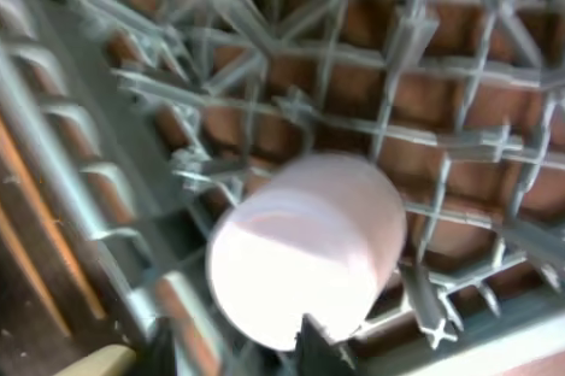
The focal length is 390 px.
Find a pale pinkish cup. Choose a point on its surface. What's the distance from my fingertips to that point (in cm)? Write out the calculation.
Where the fingertips would meet: at (228, 348), depth ≈ 9.5 cm
Pale pinkish cup: at (306, 245), depth ≈ 12.3 cm
Ahead = object depth - fingertip depth = 12.3 - 9.5 = 2.8 cm
Right of the fingertips ≈ 2.5 cm
Down from the fingertips ≈ -2.2 cm
Total distance = √(ahead² + right² + down²) = √(2.8² + 2.5² + (-2.2)²) = 4.4 cm
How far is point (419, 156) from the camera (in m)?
0.225
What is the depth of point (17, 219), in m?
0.324
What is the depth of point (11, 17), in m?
0.209
